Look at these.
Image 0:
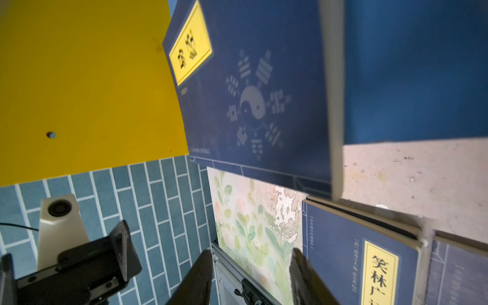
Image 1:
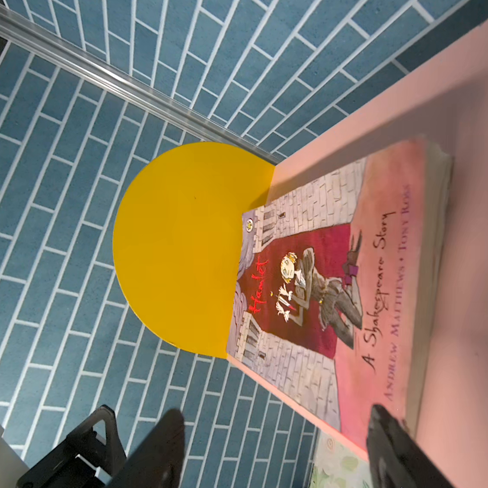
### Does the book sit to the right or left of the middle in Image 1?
right

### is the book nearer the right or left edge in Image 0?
right

